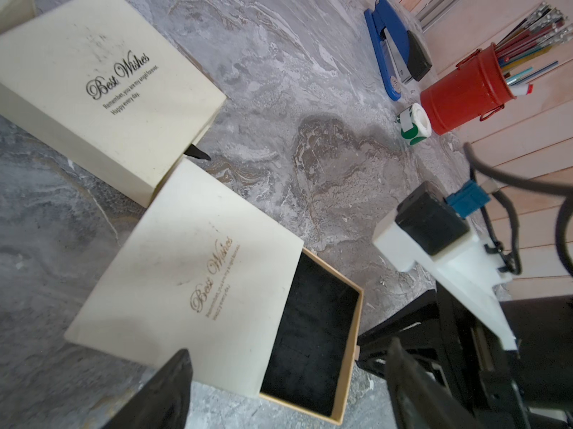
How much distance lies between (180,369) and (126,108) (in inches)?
4.58

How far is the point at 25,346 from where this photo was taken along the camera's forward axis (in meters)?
0.107

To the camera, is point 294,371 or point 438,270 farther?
point 294,371

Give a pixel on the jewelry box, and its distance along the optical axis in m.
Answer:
[182,267], 0.118 m

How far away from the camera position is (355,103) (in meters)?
0.317

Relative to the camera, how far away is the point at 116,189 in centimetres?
14.2

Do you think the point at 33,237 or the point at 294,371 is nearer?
the point at 33,237

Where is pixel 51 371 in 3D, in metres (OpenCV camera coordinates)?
(-0.107, 0.067, 0.109)

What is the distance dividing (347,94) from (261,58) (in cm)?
12.6

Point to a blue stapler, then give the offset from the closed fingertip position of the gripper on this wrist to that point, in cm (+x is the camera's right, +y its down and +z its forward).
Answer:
[394, 56], offset (16.6, -28.1, 28.0)

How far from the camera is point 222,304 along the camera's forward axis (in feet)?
0.408

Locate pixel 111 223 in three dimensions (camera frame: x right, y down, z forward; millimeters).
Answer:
(-98, 5, 137)

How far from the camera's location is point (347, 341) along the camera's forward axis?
0.179m

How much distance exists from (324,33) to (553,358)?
1.186 ft

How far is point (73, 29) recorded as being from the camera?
0.119m

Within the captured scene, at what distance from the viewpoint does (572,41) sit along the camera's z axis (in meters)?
0.449

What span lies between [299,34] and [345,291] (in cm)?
27.4

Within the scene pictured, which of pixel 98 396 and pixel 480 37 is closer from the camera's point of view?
pixel 98 396

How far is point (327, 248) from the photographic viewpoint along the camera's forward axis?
0.226 metres
